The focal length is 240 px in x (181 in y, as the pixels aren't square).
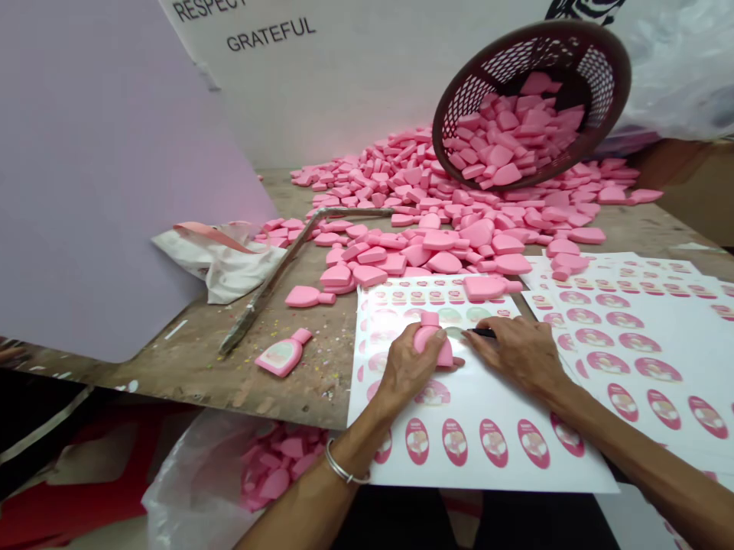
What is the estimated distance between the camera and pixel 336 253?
1.819 ft

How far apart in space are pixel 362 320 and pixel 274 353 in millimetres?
147

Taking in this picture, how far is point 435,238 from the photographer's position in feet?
1.56

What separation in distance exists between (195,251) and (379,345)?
1.286 feet

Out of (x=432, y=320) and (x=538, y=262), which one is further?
(x=538, y=262)

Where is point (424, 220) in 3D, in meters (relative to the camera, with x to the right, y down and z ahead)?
(0.151, -0.188, 0.609)

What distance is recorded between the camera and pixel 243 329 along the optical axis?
1.428ft

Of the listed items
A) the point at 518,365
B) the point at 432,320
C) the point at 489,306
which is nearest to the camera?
the point at 518,365

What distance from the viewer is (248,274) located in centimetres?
52.8

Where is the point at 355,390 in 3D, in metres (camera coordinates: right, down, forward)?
(-0.015, 0.201, 0.315)

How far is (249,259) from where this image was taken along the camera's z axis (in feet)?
1.83

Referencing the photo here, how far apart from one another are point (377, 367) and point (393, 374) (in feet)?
0.25

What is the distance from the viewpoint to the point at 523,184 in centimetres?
56.6

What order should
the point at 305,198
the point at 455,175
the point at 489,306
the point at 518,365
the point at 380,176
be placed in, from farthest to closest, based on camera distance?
the point at 305,198 → the point at 380,176 → the point at 455,175 → the point at 489,306 → the point at 518,365

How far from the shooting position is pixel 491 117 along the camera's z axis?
0.61m

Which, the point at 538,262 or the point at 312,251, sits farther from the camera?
the point at 312,251

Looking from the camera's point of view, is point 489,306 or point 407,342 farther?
point 489,306

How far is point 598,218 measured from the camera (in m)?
0.57

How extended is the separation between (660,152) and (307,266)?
98.2 centimetres

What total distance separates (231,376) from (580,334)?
53.7 centimetres

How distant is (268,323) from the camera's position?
1.471ft

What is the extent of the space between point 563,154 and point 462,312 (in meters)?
0.64

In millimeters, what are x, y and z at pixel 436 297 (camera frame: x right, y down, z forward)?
(123, 52, 417)
